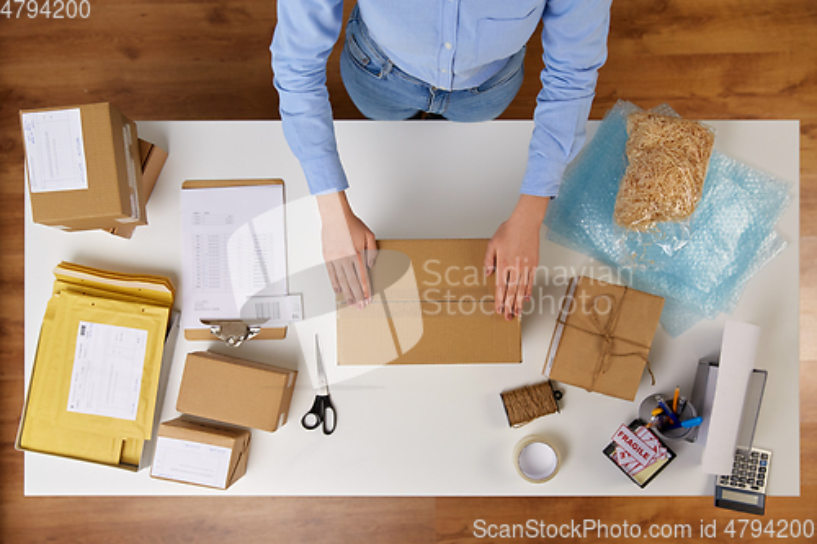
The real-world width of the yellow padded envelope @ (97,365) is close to 0.237m.
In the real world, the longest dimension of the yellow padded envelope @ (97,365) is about 0.366m.
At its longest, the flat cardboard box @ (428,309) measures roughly 0.329m.
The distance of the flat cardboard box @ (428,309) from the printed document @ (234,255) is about 0.402m.
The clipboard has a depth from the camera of 1.107m.
